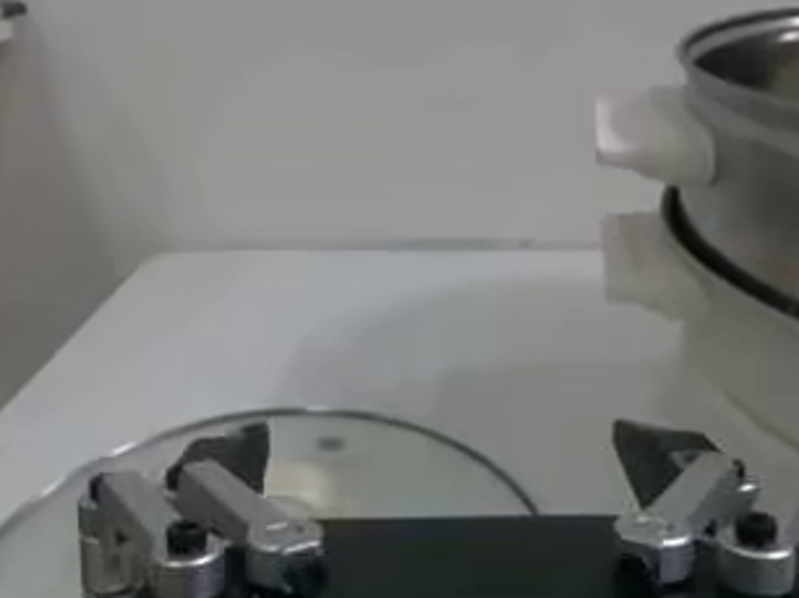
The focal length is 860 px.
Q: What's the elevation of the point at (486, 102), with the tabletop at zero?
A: 4.7 inches
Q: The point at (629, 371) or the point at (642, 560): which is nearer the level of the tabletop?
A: the point at (629, 371)
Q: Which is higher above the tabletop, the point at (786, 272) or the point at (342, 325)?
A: the point at (786, 272)
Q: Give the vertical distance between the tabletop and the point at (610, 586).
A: 7.9 inches
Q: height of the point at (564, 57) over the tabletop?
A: 6.1 inches
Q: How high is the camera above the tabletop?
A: 11.9 inches
